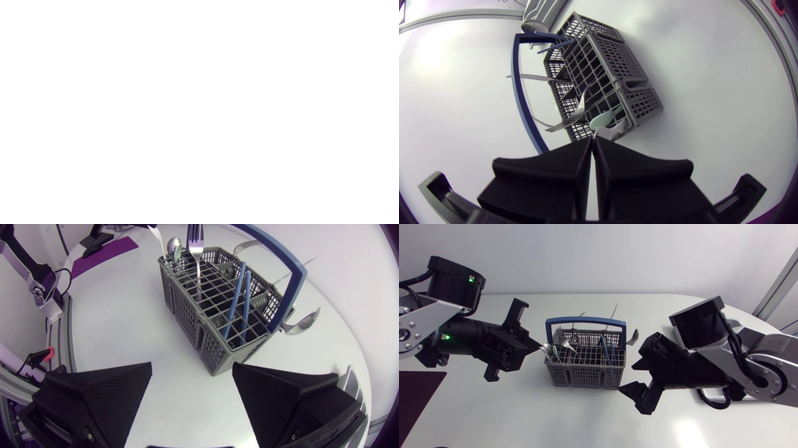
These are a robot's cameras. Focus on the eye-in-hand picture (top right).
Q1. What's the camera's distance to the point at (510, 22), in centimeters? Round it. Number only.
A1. 103

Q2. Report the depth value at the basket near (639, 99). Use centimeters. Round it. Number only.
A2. 18

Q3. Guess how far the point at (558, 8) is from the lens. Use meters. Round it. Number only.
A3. 0.42

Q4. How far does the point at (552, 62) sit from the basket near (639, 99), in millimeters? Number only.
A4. 225

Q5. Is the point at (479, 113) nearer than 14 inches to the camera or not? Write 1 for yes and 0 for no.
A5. 0

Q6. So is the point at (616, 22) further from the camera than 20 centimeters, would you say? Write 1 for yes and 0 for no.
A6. 1

